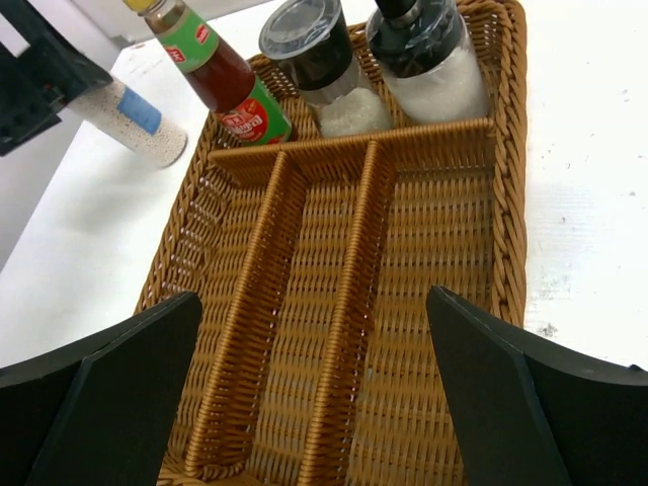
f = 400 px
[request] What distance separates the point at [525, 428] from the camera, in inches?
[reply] 3 inches.
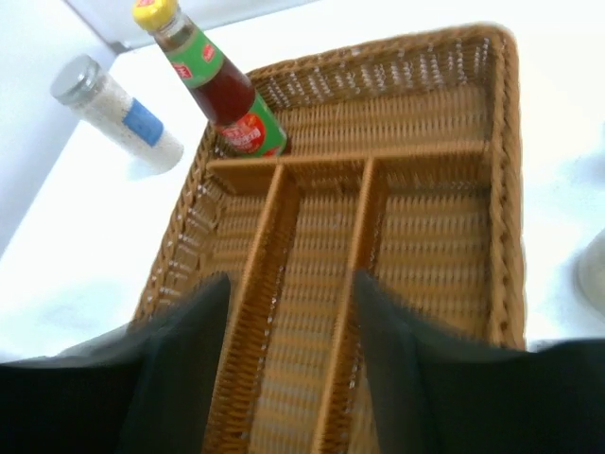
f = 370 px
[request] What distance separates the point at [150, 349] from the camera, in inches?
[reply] 3 inches.
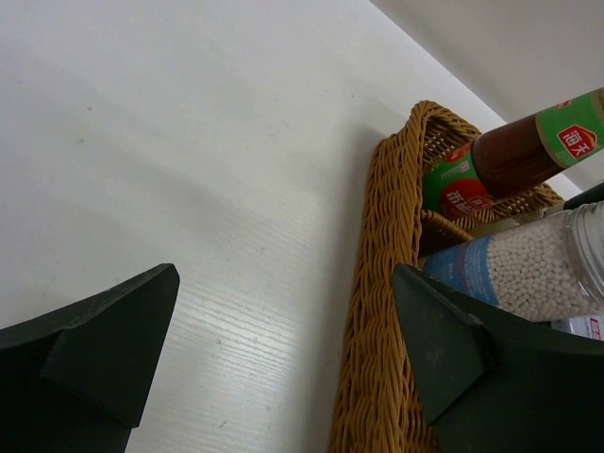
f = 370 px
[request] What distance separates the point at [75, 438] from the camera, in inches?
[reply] 3 inches.
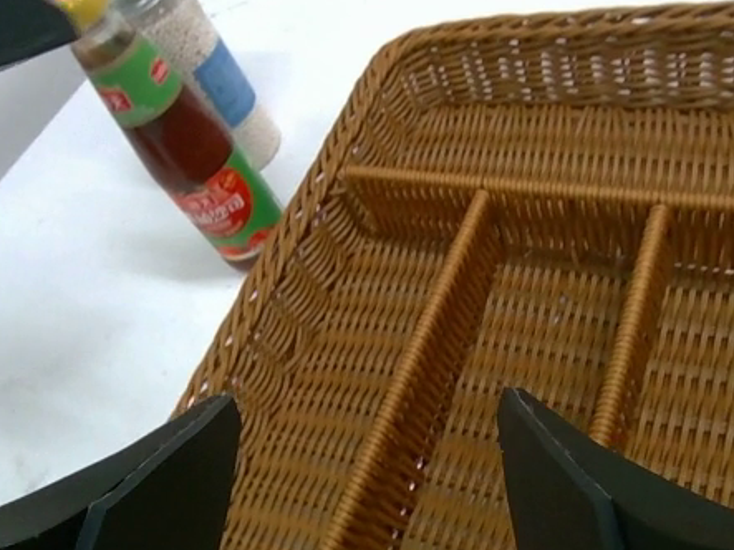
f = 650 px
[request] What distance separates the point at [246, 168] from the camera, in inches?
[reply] 15 inches.
